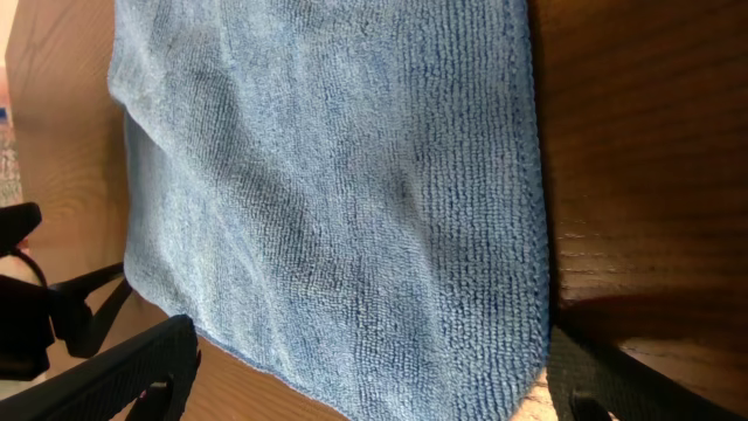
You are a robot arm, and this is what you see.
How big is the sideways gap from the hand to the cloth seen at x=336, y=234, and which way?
0.5 inches left.
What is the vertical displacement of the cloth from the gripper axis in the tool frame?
0.1 inches up.
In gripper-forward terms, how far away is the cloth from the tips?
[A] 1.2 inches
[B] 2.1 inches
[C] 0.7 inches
B
